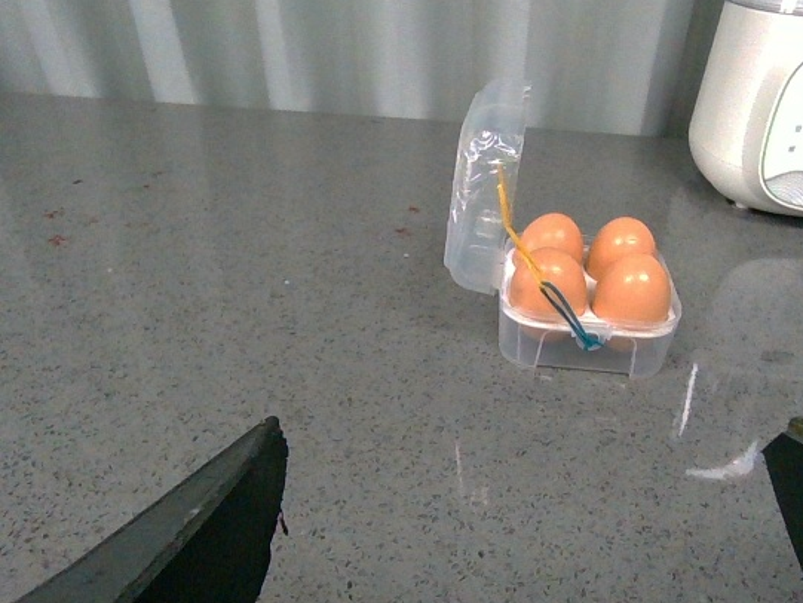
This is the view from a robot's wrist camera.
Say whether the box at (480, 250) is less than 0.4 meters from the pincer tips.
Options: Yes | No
Yes

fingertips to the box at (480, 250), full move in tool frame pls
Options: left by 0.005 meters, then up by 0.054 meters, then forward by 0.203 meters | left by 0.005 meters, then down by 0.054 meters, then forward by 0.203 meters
left by 0.005 meters, then down by 0.054 meters, then forward by 0.203 meters

